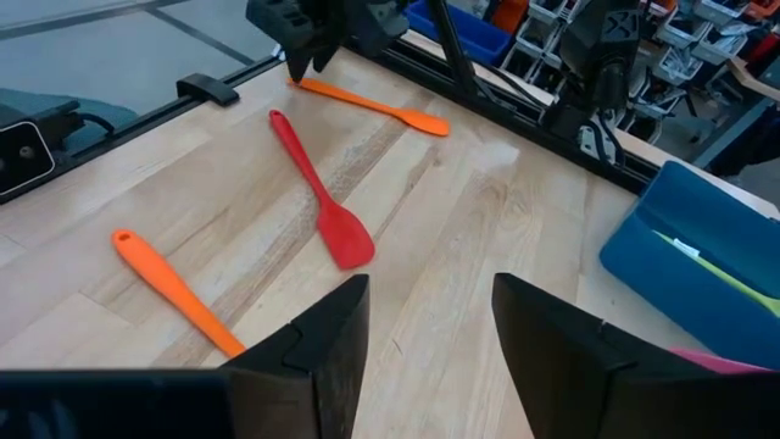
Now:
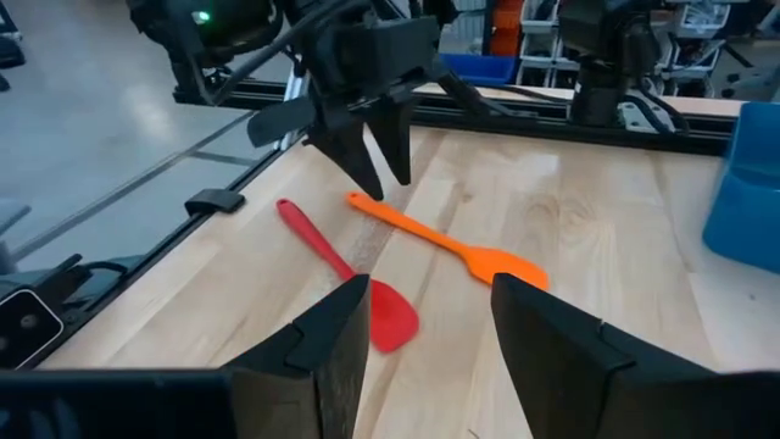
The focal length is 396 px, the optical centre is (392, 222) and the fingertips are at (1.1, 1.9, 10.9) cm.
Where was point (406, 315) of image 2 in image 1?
[365, 244]
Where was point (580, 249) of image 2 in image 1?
[512, 233]
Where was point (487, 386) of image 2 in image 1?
[415, 312]
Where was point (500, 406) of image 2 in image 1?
[419, 329]
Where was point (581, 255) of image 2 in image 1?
[511, 238]
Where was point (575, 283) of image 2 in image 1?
[499, 258]
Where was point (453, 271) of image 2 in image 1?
[411, 220]
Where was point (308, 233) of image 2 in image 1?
[295, 150]
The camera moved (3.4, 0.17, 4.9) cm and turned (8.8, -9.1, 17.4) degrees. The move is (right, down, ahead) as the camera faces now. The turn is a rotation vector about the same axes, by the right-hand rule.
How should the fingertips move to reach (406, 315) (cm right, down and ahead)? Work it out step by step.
In image 1: (365, 244)
Lens distortion: small
With the camera's turn undone = (365, 244) rotated by (-8.8, 9.1, -17.4) degrees = (445, 303)
Parallax in x = 445 - 406 = 39 px
Pixels from centre = 445 - 392 = 53 px
Depth = (focal length · move right - pixels from centre · move ahead) / parallax = (396 · 3.4 - 53 · 4.9) / 39 = (1346.4 - 259.7) / 39 = 1086.7 / 39 = 27.9 cm
Right of the camera = (x - centre x) · depth / focal length = (406 - 392) · 27.9 / 396 = 1.0 cm
Down from the camera = (y - centre y) · depth / focal length = (315 - 222) · 27.9 / 396 = 6.6 cm
From the fingertips = (right, down, depth) - fingertips = (1.0, 6.6, 27.9) - (1.1, 1.9, 10.9) = (-0.1, 4.7, 17.0) cm
Between the fingers? no
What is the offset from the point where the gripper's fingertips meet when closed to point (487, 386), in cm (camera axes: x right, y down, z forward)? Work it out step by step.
In image 1: (415, 312)
Lens distortion: small
With the camera's turn undone = (415, 312) rotated by (-8.8, 9.1, -17.4) degrees = (519, 360)
Parallax in x = 519 - 487 = 32 px
Pixels from centre = 519 - 392 = 127 px
Depth = (focal length · move right - pixels from centre · move ahead) / parallax = (396 · 3.4 - 127 · 4.9) / 32 = (1346.4 - 622.3) / 32 = 724.1 / 32 = 22.6 cm
Right of the camera = (x - centre x) · depth / focal length = (487 - 392) · 22.6 / 396 = 5.4 cm
Down from the camera = (y - centre y) · depth / focal length = (386 - 222) · 22.6 / 396 = 9.4 cm
From the fingertips = (right, down, depth) - fingertips = (5.4, 9.4, 22.6) - (1.1, 1.9, 10.9) = (4.3, 7.5, 11.7) cm
Between the fingers? no
